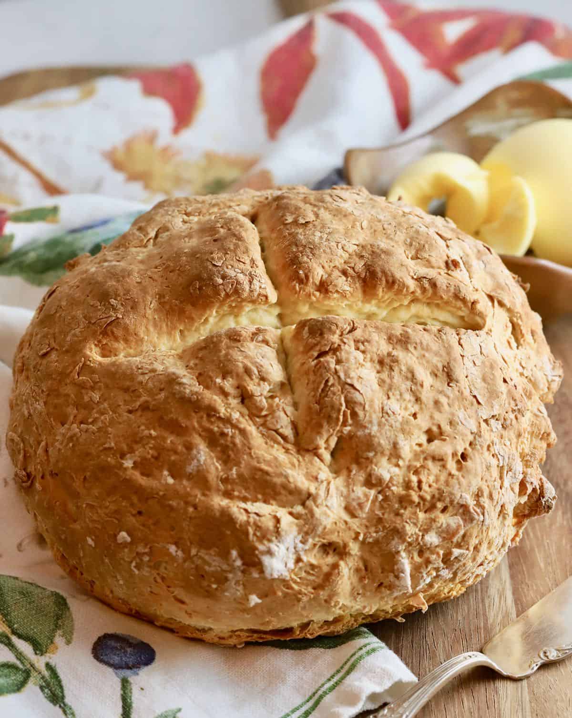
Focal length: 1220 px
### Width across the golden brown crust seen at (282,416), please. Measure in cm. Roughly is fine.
19 cm

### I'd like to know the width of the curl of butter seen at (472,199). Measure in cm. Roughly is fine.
4 cm

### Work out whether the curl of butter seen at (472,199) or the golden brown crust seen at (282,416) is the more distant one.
The curl of butter

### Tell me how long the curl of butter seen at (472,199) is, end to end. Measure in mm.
66 mm

